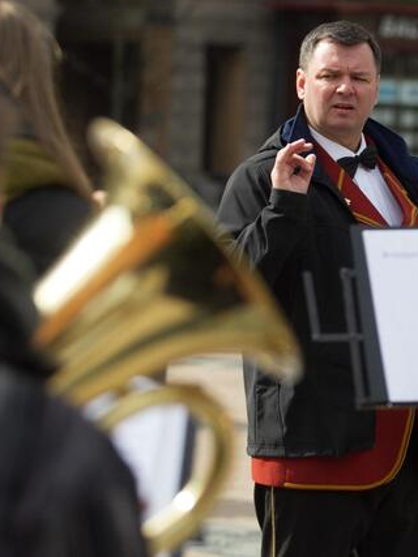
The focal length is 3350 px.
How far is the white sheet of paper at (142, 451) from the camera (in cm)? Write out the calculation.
Endpoints: (103, 395), (164, 507)
True span: about 16.8 cm
Span in the image = sqrt((164 - 103)^2 + (507 - 395)^2) = 128 px
Depth = focal length * true span / span in the image = 3350 * 16.8 / 128 = 439.7 cm
